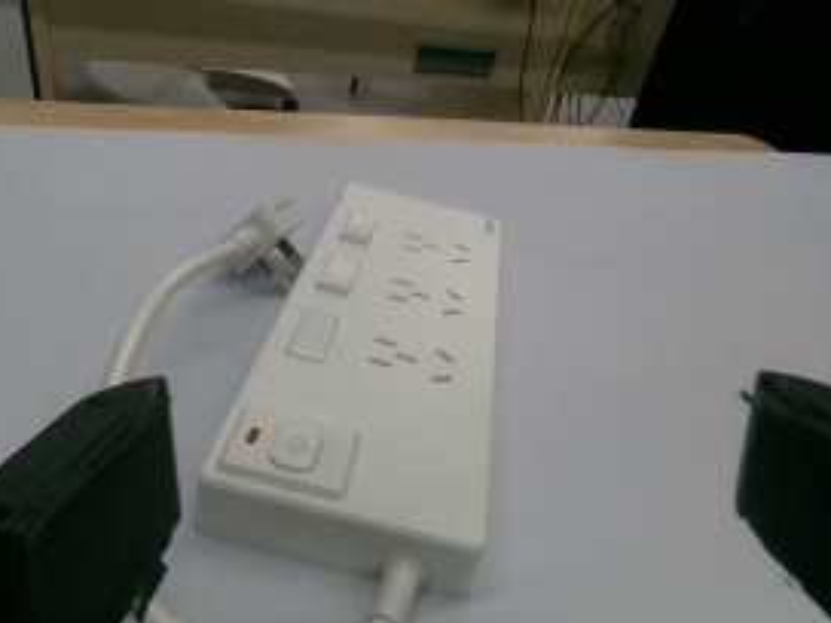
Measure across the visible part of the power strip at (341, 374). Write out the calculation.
Real size: about 8.3 cm
Endpoints: (260, 355), (489, 410)
Size in pixels = sqrt((489 - 260)^2 + (410 - 355)^2) = 236 px
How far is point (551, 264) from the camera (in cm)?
38.1
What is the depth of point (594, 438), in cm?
27.2
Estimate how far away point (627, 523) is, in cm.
23.9
